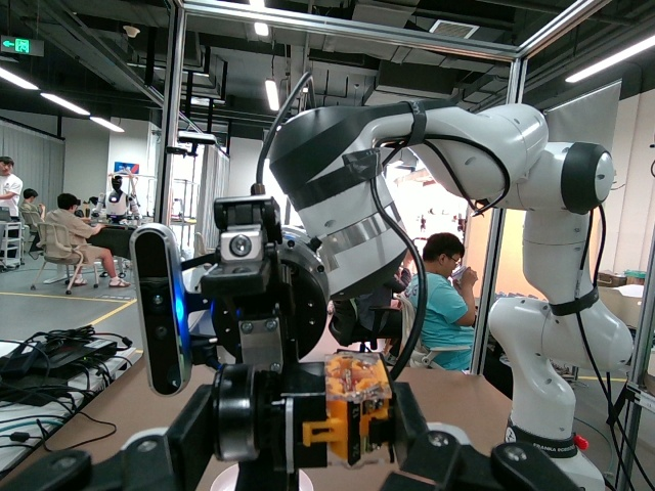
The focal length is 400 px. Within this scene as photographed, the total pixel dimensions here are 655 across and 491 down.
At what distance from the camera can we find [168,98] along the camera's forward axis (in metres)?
1.244

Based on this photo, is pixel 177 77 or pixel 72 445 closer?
pixel 72 445

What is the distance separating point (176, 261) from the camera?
0.816 ft

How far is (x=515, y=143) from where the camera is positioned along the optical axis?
0.523 metres

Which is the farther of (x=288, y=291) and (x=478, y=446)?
(x=478, y=446)

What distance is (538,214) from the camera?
2.161 ft

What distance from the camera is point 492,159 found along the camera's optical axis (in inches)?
20.11

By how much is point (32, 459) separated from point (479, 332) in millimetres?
1358

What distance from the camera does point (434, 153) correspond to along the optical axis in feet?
1.688

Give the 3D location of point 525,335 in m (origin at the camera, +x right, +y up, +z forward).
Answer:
(0.384, -0.168, 0.778)

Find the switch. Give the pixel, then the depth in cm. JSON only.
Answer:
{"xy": [348, 406], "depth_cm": 13.4}

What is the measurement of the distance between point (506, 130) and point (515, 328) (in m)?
0.445

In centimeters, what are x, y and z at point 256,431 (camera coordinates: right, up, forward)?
(-2.5, -6.2, 13.5)

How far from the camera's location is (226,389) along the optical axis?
13.8 cm

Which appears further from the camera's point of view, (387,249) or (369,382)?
(387,249)

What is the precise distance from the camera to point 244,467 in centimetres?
17.9

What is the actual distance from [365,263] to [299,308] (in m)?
0.132

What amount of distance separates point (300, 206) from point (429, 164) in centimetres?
22.8
